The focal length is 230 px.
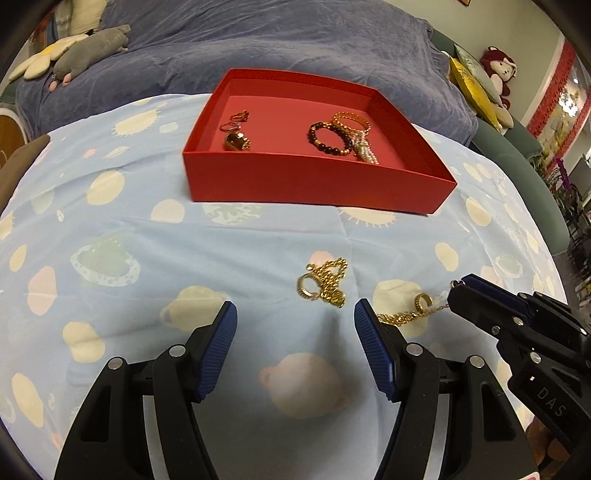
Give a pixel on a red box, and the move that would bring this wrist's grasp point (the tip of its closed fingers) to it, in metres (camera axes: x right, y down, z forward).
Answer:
[296,181], offset (0.000, -0.084, 0.035)

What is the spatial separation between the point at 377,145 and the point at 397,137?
0.033 meters

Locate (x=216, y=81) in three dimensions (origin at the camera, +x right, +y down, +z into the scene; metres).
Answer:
(-0.258, -0.538, 0.559)

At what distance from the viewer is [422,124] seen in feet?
2.527

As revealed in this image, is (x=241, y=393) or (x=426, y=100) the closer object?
(x=241, y=393)

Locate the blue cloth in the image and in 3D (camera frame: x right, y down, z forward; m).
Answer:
(111,259), at (-0.136, 0.008, 0.127)

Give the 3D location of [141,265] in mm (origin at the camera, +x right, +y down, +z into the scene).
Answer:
(-107, 12, 131)

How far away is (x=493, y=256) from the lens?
218 millimetres

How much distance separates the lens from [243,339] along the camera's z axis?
123mm

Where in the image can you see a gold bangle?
(351,122)

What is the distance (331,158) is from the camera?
150 millimetres

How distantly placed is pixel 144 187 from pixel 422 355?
22.9 cm

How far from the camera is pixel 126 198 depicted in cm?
15.7

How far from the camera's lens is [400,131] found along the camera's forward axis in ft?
0.843

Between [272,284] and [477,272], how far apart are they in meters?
0.223

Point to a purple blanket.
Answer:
(259, 37)

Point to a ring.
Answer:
(301, 288)

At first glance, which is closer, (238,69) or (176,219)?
(176,219)

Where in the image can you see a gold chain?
[403, 316]

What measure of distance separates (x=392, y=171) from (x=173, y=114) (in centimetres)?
28.3

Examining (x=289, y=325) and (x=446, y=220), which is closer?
(x=289, y=325)

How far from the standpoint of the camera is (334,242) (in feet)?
0.572

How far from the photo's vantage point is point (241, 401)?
10.3cm
